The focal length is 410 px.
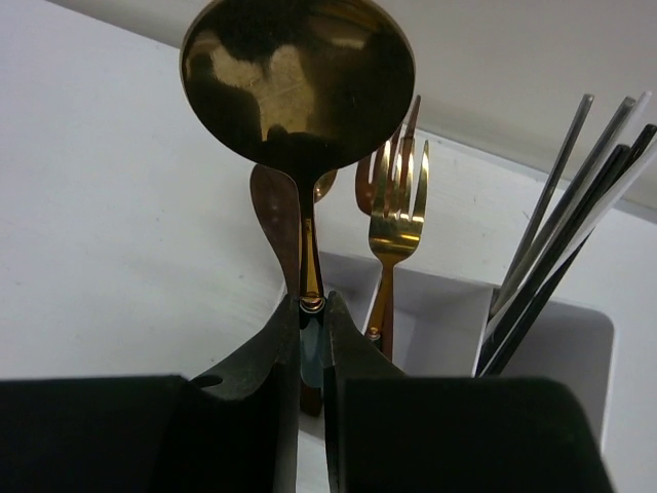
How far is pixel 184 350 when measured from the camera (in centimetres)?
27.8

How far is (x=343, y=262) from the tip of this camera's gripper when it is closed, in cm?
8.2

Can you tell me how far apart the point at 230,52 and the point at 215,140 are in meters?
0.230

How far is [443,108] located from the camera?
32.9cm

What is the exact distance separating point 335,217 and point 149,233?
138mm

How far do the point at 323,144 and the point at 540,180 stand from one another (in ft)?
0.958

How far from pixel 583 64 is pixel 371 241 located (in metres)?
0.189

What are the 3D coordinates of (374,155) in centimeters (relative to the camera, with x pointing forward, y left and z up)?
(18.7, -2.0, 4.3)

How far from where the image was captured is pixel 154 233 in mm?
296

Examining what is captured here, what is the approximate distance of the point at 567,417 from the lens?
0.104ft

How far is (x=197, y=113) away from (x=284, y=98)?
0.024 meters

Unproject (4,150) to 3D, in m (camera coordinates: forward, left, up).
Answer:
(0.301, 0.244, 0.074)

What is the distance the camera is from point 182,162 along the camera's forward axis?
0.313 m

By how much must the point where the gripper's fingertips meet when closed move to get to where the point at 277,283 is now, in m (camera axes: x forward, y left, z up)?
(0.148, 0.033, -0.006)

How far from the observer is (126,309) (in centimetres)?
28.1

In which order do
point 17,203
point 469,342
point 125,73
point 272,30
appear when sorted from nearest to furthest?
point 272,30
point 469,342
point 17,203
point 125,73

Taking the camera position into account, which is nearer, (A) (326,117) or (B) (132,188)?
(A) (326,117)

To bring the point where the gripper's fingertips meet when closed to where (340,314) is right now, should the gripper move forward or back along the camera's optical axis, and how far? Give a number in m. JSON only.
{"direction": "back", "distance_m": 0.031}

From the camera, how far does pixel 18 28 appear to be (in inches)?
12.91

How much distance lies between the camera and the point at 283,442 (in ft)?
0.206

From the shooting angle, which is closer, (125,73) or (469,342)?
(469,342)

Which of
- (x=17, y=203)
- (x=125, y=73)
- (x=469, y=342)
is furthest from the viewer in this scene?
(x=125, y=73)

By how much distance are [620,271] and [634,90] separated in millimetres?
146

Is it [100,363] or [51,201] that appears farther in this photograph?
[51,201]

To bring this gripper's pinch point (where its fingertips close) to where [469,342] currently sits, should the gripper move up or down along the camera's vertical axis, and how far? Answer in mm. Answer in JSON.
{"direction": "down", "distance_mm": 26}

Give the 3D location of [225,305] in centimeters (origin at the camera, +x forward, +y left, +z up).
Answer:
(28.8, 7.5, -4.0)

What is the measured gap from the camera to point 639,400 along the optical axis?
302 millimetres
